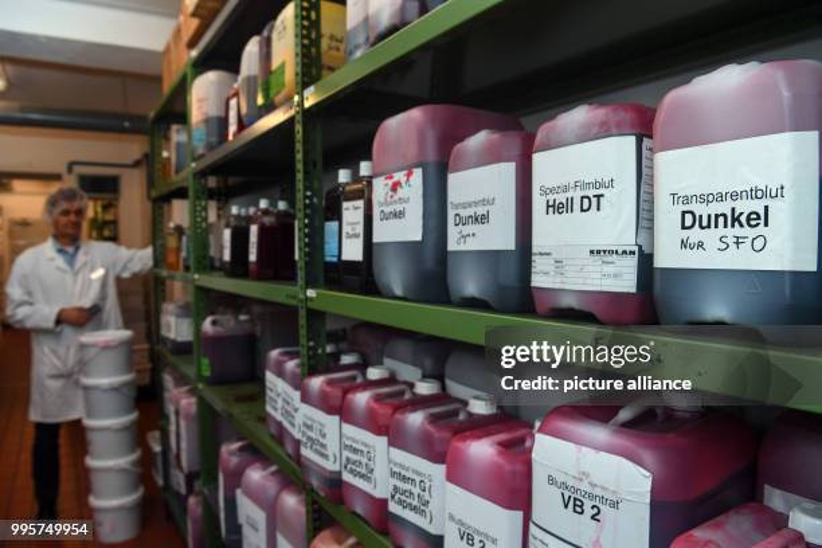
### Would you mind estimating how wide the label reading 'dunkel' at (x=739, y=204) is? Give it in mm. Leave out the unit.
175

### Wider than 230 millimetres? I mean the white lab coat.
yes

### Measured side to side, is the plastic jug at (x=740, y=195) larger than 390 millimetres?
no

